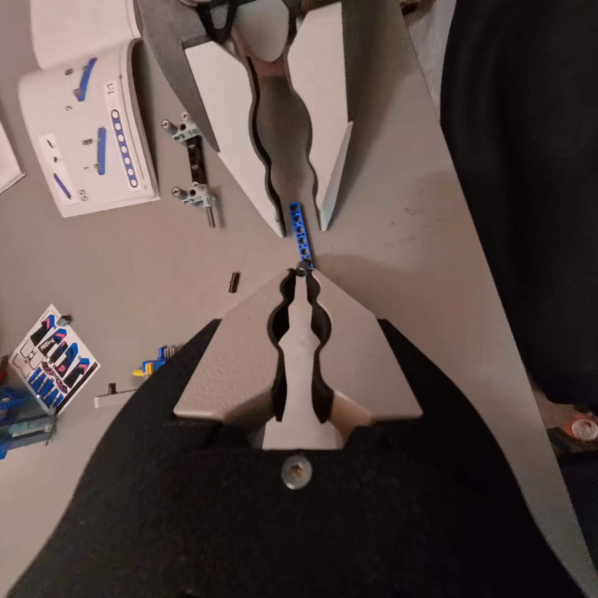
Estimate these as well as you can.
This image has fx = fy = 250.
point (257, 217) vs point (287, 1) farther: point (257, 217)
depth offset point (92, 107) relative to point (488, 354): 33 millimeters
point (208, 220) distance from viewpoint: 187 millimeters
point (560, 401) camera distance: 188 millimeters
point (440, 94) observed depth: 185 millimeters
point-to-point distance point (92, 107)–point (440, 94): 267 millimeters
